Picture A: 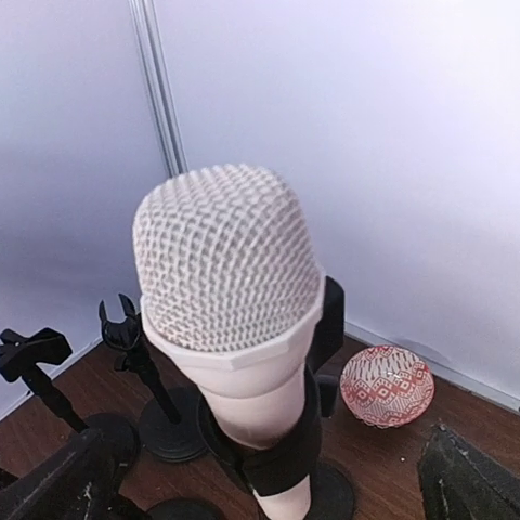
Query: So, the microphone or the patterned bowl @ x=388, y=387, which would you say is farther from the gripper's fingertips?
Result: The patterned bowl
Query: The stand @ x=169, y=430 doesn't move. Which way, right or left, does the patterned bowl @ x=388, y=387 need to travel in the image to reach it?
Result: Left
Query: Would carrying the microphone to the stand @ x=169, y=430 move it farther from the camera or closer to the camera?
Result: Farther
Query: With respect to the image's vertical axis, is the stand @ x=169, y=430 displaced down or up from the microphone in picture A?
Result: Down
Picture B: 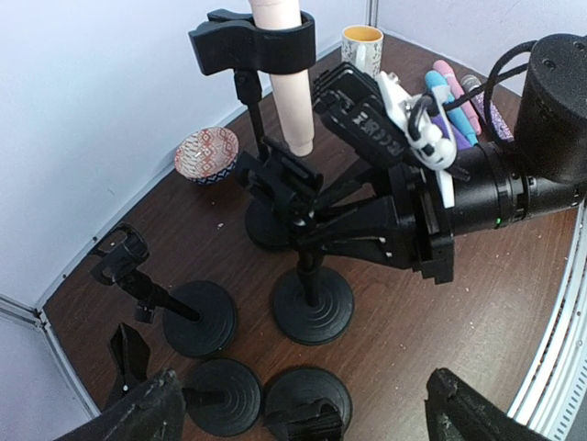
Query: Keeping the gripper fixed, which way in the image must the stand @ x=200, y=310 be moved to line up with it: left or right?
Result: Right
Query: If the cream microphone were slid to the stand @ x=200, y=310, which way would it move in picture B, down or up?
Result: Down
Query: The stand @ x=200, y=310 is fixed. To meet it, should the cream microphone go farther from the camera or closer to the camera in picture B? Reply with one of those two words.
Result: Farther
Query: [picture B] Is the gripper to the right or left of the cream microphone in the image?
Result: Right
